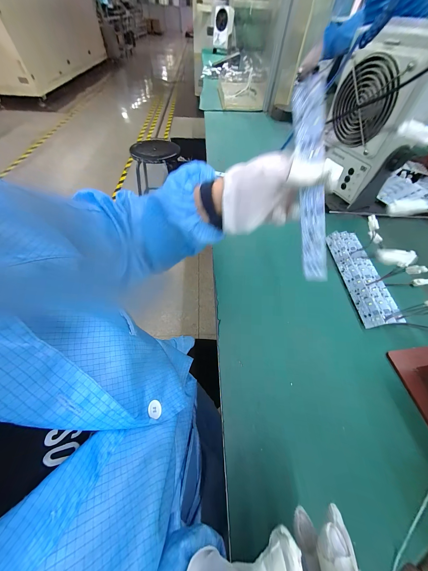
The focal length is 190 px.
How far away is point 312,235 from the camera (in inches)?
8.70

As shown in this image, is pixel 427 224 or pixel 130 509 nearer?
pixel 130 509

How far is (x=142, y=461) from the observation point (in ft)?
0.581

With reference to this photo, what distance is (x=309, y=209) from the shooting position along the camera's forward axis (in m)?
0.209

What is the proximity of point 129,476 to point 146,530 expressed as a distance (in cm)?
4.1

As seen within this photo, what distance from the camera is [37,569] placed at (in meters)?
0.113

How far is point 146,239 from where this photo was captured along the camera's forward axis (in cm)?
28.6

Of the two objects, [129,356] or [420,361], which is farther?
[420,361]

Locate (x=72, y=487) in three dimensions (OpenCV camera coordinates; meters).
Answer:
(-0.101, 0.143, 0.132)

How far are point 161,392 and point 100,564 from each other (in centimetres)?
12.5

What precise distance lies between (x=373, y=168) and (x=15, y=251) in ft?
1.855

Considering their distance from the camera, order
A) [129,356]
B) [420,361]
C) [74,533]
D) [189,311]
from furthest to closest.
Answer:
1. [189,311]
2. [420,361]
3. [129,356]
4. [74,533]

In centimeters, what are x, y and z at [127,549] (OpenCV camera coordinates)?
(-5.9, 18.2, 12.8)

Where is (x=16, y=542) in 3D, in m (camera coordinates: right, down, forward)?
(-0.108, 0.140, 0.101)

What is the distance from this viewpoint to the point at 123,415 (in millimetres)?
168

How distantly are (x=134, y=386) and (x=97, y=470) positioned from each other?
66 millimetres

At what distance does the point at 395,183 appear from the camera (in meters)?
0.495

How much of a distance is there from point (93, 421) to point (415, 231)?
0.729 metres

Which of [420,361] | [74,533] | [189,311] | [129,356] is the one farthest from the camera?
[189,311]

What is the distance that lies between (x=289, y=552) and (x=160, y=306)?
1.041 metres

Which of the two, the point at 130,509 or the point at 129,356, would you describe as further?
the point at 129,356

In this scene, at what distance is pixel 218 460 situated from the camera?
32.6 cm

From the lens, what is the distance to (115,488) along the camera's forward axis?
0.157 metres
